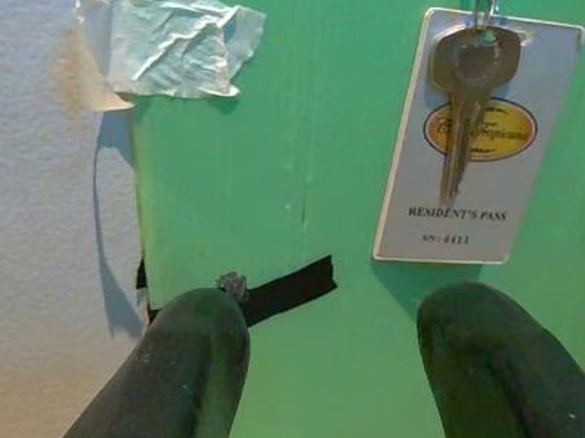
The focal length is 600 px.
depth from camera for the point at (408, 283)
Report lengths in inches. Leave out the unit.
8.5
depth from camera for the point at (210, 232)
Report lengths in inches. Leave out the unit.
6.6
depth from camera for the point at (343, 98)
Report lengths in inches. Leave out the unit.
6.6
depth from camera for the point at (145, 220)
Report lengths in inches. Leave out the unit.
6.3
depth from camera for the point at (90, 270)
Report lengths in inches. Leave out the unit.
6.4
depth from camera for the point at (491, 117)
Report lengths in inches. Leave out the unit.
7.3
